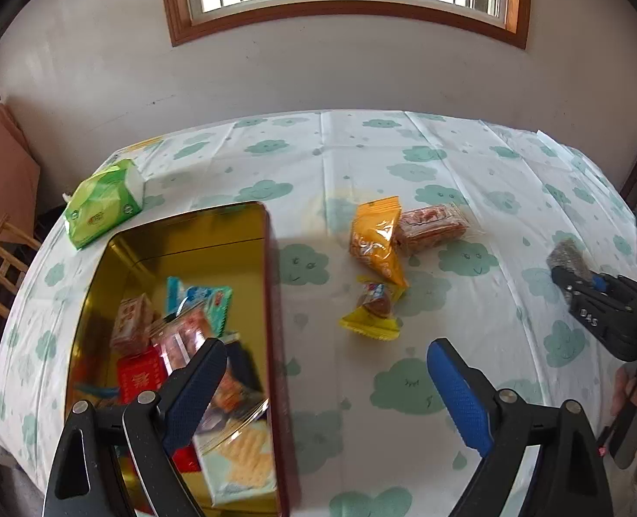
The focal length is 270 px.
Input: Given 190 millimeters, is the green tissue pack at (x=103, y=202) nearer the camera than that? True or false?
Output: false
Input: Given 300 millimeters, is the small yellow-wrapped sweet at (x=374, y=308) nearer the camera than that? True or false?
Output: true
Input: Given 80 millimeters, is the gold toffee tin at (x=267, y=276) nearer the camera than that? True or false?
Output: false
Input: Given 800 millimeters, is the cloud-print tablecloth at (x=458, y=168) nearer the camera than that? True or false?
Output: true
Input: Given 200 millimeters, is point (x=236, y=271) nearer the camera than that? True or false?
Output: false
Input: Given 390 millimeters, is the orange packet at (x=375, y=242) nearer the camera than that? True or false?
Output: true
